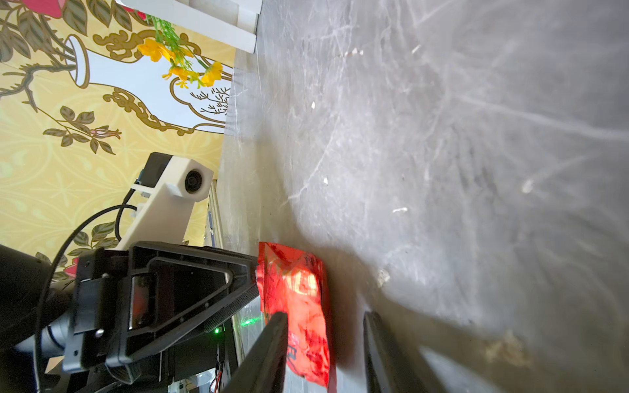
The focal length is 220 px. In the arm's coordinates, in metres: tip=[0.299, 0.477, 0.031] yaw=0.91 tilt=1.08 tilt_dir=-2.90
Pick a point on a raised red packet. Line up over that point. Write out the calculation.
Raised red packet: at (293, 282)
Where the gripper would land: (361, 312)
Gap right in the image ≈ -0.027 m
Gap up in the image ≈ 0.011 m
Image right, in the arm's axes = (cos(yaw), sin(yaw)) = (cos(0.91), sin(0.91)) = (0.614, 0.790)
Image up, in the arm's axes = (-sin(yaw), cos(yaw)) = (-0.790, 0.614)
Move = gap right · image right + gap up · image up = -0.027 · (0.614, 0.790) + 0.011 · (-0.790, 0.614) = (-0.025, -0.015) m
Goal = tip + move = (0.299, 0.477) + (-0.025, -0.015) = (0.274, 0.462) m
Distance to move = √((-0.025)² + (-0.015)²) = 0.029 m
Lined up before moving (within 0.02 m)? 0.029 ≥ 0.02, so no
